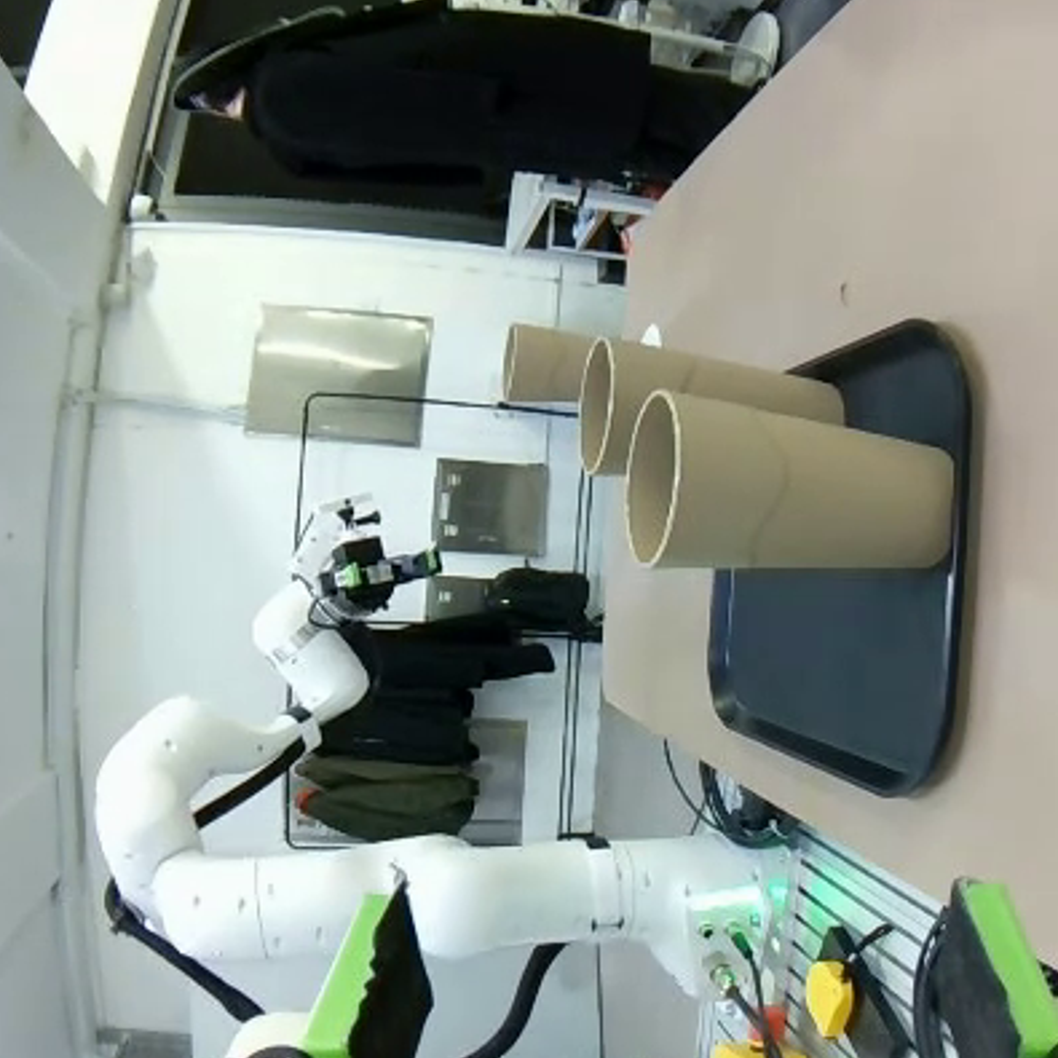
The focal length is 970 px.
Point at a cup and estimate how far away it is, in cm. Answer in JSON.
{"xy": [737, 486], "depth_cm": 43.2}
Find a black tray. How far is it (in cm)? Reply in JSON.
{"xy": [831, 660], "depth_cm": 61.5}
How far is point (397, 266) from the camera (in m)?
4.106
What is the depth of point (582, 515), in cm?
431.0
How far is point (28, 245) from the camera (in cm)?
286.7
